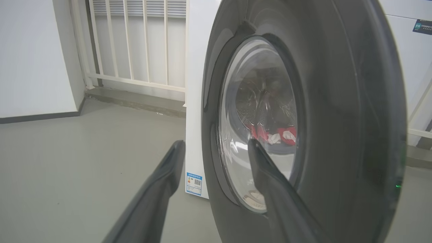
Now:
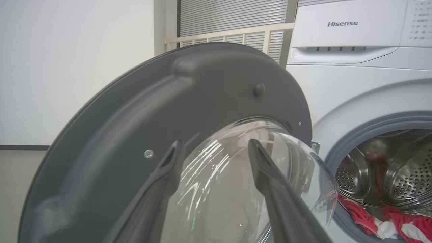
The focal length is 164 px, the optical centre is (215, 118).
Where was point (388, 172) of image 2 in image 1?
[282, 105]
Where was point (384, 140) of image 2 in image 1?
[279, 80]
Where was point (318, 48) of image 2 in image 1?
out of view
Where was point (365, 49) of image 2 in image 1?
out of view
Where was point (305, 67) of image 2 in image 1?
[207, 8]
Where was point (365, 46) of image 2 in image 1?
out of view
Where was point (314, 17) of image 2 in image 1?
out of view
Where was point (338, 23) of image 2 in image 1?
out of view
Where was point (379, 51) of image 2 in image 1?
out of view
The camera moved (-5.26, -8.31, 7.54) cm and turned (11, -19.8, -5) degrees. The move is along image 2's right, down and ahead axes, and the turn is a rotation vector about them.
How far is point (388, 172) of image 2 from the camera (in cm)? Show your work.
In image 1: (282, 105)
Lens distortion: too large to triangulate
Estimated depth ≈ 57.1 cm
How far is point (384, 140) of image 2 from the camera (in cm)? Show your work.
In image 1: (279, 80)
Lens distortion: too large to triangulate
Estimated depth ≈ 56.2 cm
